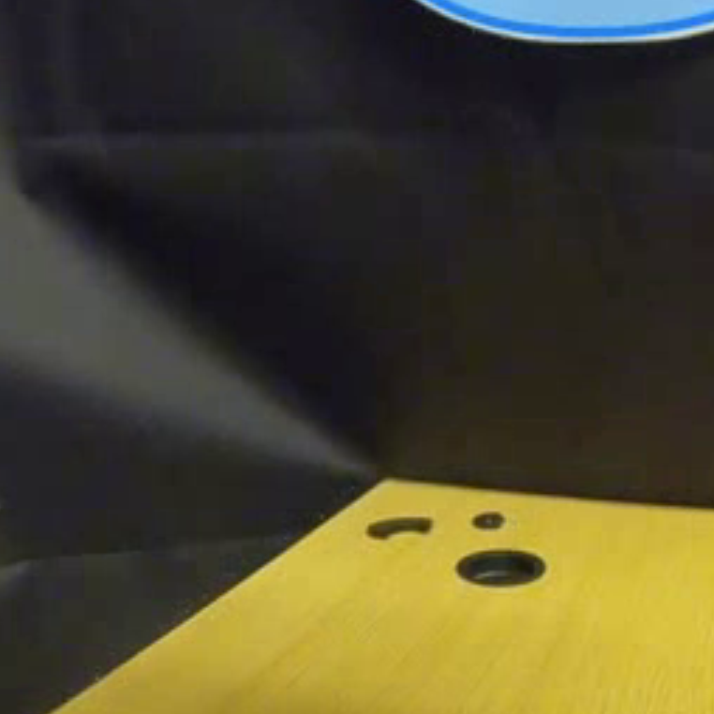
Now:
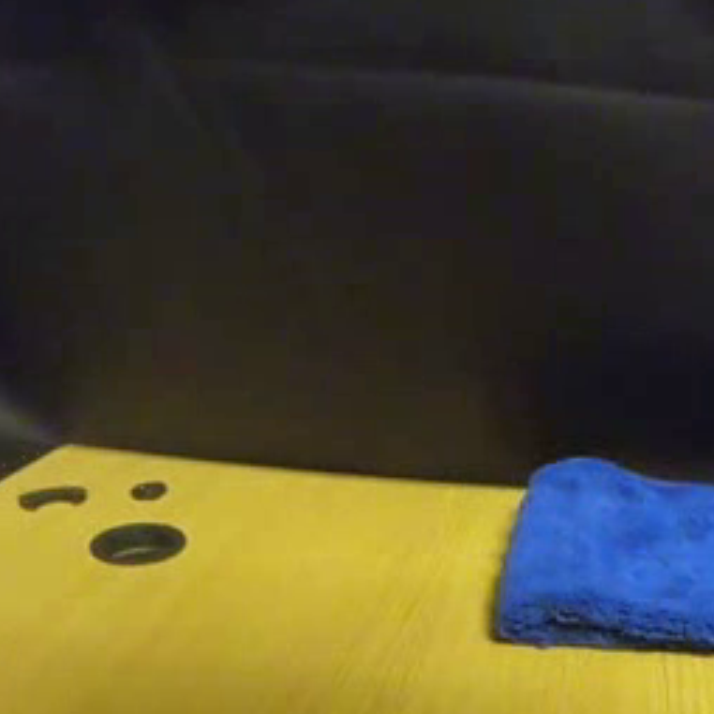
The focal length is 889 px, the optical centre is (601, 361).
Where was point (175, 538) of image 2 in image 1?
[533, 561]
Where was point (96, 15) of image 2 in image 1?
[465, 92]
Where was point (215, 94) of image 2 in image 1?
[585, 168]
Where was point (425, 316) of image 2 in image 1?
out of view
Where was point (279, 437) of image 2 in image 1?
[619, 469]
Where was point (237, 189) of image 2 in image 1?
[604, 252]
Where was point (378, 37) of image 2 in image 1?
out of view
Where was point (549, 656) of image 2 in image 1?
out of view
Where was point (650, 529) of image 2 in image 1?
out of view
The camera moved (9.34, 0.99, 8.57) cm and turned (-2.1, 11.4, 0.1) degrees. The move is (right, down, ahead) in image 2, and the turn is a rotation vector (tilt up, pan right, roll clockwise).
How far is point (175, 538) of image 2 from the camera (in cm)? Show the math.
In image 1: (533, 561)
Lens distortion: too large to triangulate
Depth ≈ 47.2 cm
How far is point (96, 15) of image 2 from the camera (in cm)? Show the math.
In image 1: (465, 92)
Lens distortion: too large to triangulate
Depth ≈ 40.0 cm
